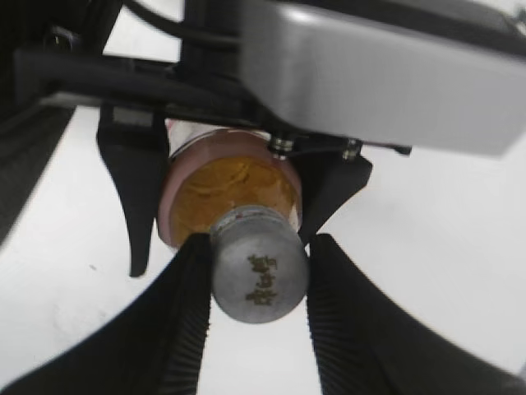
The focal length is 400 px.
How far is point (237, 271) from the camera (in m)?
0.10
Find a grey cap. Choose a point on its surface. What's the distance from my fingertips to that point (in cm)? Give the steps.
Where the fingertips would meet: pixel (261, 266), depth ≈ 12.1 cm
Grey cap: pixel (260, 279), depth ≈ 10.6 cm
Forward = object depth - fingertip depth = 10.6 - 12.1 = -1.5 cm
Right of the fingertips ≈ 0.0 cm
Down from the fingertips ≈ 0.0 cm
Straight-line distance = √(forward² + right² + down²) = √((-1.5)² + 0.0² + 0.0²) = 1.5 cm
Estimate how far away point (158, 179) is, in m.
0.14
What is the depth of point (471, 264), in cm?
40.9
